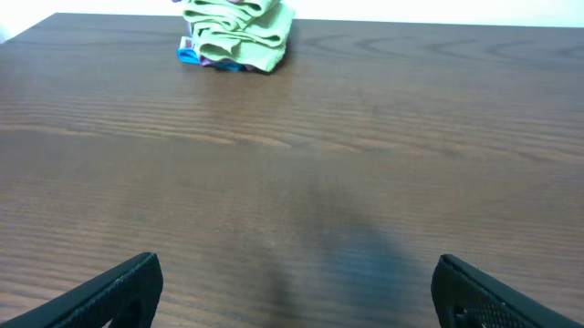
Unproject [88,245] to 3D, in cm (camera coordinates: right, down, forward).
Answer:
(-16.9, 6.7, 24.2)

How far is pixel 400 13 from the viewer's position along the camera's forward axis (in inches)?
21.54

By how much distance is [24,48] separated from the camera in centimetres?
48.3

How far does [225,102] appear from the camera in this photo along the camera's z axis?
377mm

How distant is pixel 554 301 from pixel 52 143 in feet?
1.596

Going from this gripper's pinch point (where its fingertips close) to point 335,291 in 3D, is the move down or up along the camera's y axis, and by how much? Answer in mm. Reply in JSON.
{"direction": "down", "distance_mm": 59}

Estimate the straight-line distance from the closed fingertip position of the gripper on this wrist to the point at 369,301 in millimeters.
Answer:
144

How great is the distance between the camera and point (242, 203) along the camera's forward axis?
270 millimetres

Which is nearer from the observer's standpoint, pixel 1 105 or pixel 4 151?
pixel 4 151

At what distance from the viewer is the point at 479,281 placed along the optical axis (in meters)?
0.073

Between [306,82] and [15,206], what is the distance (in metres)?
0.341

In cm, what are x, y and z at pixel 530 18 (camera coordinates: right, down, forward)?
(43.0, -26.6, 53.4)

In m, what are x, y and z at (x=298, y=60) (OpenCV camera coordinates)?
(0.007, -0.158, 0.450)

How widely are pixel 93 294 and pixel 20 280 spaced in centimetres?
23.3

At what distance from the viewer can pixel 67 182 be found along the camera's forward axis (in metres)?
0.288

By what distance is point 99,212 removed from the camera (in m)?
0.264

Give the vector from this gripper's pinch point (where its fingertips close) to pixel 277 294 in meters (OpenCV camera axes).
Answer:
(-0.011, 0.061, 0.120)

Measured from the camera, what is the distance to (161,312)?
0.207 meters

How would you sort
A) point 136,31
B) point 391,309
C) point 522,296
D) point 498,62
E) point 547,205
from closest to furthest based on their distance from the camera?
point 522,296 < point 391,309 < point 547,205 < point 498,62 < point 136,31

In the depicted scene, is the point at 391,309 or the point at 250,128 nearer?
the point at 391,309

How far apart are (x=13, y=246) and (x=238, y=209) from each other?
18.5 cm

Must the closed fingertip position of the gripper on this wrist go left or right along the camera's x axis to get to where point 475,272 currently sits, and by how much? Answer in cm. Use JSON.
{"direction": "right", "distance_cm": 5.0}

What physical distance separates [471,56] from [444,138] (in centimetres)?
21.6

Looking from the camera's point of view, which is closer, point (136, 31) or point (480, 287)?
point (480, 287)

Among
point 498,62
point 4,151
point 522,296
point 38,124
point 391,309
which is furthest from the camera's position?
point 498,62

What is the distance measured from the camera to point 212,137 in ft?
1.090

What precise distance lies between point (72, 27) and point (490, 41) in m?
0.739
